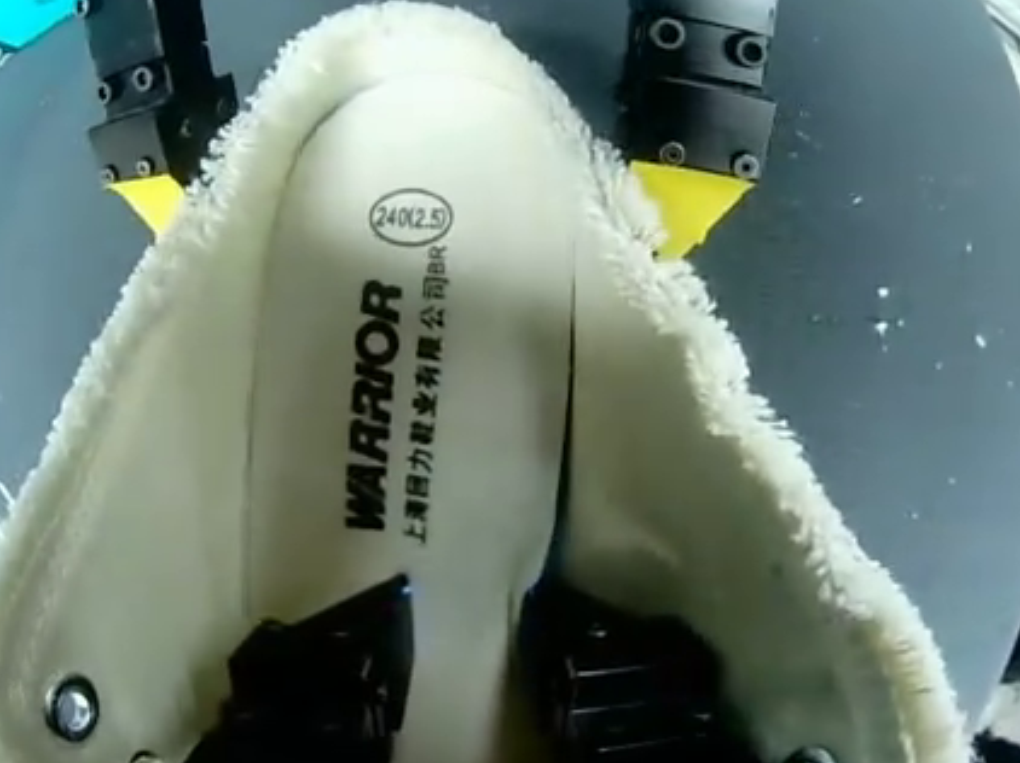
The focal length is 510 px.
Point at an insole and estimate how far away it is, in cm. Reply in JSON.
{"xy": [414, 341], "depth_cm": 9.5}
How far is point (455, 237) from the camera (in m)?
0.094
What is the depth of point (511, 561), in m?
0.095
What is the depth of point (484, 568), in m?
0.095
